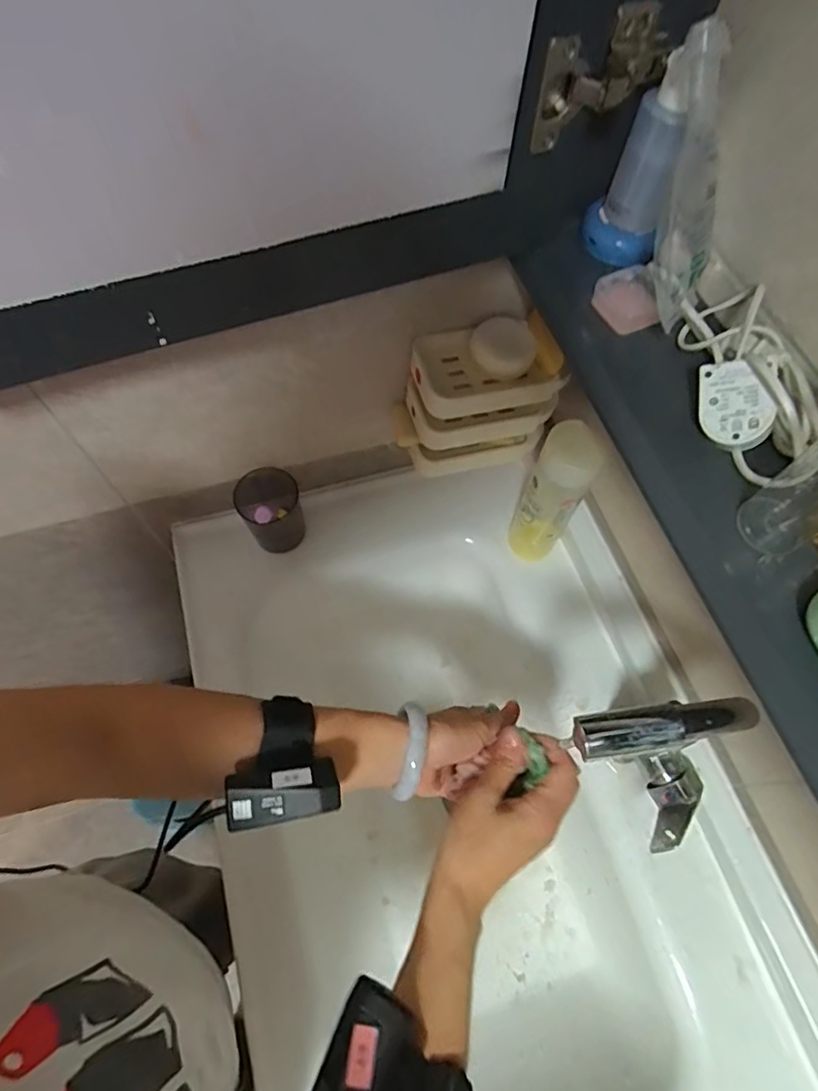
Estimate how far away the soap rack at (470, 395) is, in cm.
58.6
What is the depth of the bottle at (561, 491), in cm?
61.5
